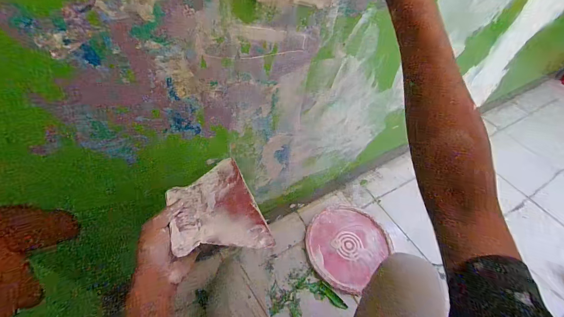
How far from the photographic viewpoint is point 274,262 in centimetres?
84.9

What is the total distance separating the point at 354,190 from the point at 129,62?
2.882ft

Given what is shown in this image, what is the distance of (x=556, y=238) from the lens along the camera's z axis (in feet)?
3.17

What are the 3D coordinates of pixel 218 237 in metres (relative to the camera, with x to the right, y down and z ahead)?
(-0.089, 0.110, 0.377)

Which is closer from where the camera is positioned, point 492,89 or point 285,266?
point 285,266

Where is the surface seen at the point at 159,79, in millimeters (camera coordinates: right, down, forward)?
(-160, -104, 352)

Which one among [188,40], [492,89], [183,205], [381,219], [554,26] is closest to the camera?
[188,40]

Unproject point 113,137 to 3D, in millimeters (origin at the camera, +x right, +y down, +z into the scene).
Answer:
(-235, -29, 376)

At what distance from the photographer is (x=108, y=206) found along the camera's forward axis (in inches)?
15.75

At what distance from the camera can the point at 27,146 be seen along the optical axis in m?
0.31

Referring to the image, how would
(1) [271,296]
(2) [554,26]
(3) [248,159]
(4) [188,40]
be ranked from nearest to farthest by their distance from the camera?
(4) [188,40], (3) [248,159], (1) [271,296], (2) [554,26]

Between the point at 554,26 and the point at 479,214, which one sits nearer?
the point at 479,214

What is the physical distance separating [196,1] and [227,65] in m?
0.10

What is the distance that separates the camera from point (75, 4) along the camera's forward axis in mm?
257

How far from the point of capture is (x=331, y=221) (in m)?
0.95

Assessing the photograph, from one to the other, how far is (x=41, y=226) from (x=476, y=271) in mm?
506

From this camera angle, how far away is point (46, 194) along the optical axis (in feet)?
1.12

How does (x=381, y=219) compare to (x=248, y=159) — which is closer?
(x=248, y=159)

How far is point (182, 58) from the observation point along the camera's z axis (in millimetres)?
350

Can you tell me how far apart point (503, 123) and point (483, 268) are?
2098mm

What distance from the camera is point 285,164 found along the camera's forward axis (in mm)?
698

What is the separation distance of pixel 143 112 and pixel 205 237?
0.20 m

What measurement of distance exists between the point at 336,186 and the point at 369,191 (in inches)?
6.04
